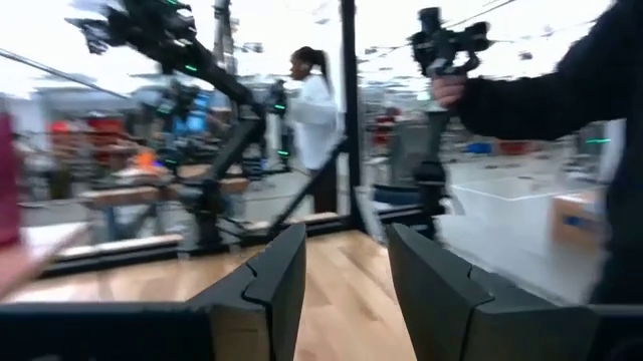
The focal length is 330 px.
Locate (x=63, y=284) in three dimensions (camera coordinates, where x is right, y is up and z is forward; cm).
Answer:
(-49.1, -19.1, 60.8)

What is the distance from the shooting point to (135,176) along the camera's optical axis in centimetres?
188.7

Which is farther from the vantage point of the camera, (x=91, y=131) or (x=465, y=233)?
(x=91, y=131)

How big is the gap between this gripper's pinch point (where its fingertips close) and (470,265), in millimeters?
42

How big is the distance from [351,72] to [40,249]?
646 millimetres

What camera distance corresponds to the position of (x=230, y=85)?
734mm

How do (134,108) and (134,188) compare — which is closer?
(134,188)

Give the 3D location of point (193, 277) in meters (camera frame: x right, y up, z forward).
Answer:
(-0.245, -0.178, 0.611)

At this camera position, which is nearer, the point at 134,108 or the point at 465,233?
the point at 465,233

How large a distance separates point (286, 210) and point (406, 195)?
2276mm

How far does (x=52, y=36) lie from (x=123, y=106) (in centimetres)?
106.2

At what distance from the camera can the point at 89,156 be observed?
419.8cm

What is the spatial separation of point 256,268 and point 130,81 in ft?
16.439

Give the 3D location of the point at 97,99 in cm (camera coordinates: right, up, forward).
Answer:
(-289.0, 107.0, 412.4)

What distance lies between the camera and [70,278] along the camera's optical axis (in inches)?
24.85

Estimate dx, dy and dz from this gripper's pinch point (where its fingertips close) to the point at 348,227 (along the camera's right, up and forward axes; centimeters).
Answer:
(5.3, -9.4, 72.9)

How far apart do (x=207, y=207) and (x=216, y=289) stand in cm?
70.1

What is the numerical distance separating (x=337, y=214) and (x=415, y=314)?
822mm

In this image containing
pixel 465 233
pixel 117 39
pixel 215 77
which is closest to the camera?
pixel 117 39

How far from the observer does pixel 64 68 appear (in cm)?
396.6

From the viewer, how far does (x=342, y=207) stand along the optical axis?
859 millimetres

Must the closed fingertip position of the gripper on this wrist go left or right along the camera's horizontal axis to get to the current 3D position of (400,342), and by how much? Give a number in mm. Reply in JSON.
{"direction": "right", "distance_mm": 85}

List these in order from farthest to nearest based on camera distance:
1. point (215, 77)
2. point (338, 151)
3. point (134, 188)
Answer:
point (134, 188) → point (338, 151) → point (215, 77)

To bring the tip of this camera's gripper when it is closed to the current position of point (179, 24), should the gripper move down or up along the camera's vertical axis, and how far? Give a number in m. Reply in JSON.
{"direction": "up", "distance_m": 0.284}

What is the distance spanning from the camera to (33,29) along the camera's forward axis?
382.7cm

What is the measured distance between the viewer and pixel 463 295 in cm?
6.2

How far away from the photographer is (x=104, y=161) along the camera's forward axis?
423.9cm
